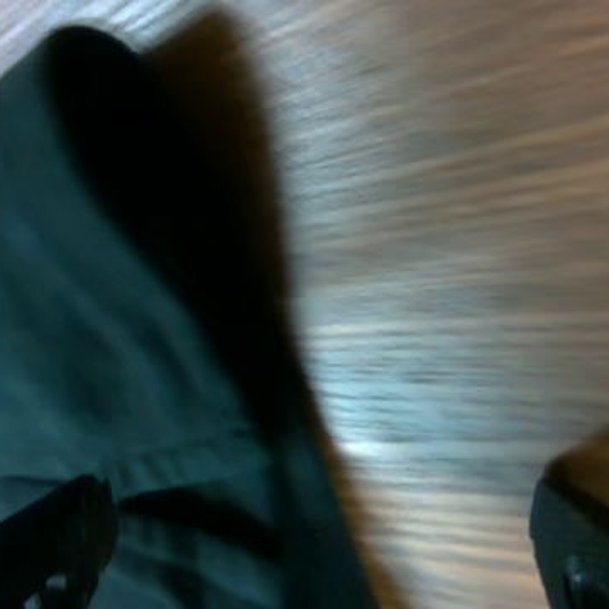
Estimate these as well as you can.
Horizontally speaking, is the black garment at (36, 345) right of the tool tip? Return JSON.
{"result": false}
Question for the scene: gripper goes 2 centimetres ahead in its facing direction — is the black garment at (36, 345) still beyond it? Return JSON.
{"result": true}
